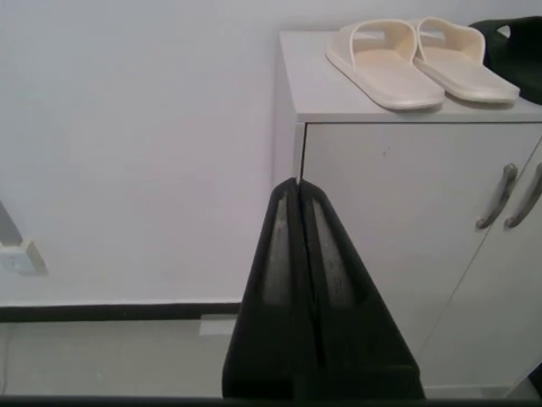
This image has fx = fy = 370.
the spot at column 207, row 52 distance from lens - 60.8 cm
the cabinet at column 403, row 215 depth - 45.6 cm
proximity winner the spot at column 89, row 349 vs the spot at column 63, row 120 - the spot at column 63, row 120
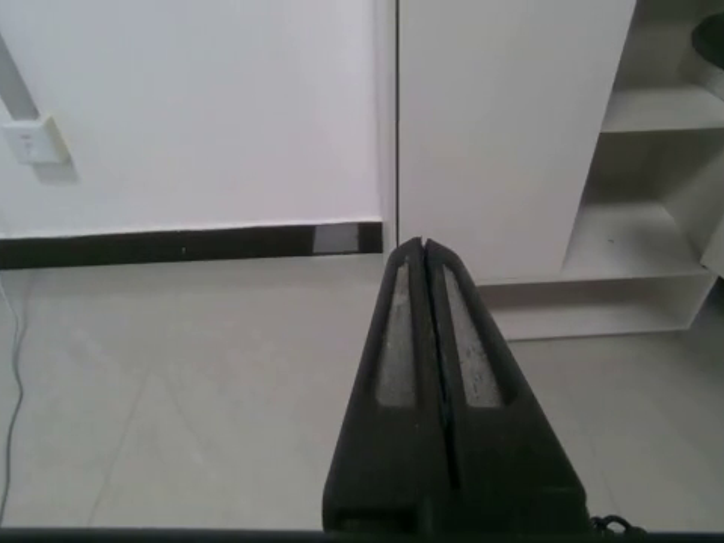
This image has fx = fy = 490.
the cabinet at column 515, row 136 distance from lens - 61.0 cm
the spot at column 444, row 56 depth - 54.5 cm
